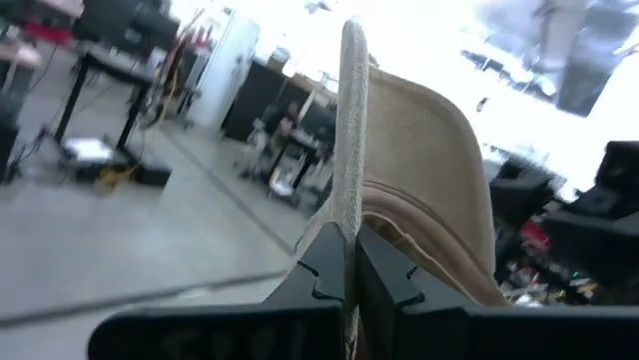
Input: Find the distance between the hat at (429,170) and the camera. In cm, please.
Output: about 16.3 cm
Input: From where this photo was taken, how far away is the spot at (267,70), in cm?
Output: about 502.6 cm
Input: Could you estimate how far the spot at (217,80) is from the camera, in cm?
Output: about 526.1 cm
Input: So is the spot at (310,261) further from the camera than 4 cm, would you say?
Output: yes
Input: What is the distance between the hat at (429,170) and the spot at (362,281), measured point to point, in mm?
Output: about 93 mm
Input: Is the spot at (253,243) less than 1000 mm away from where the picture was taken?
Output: no
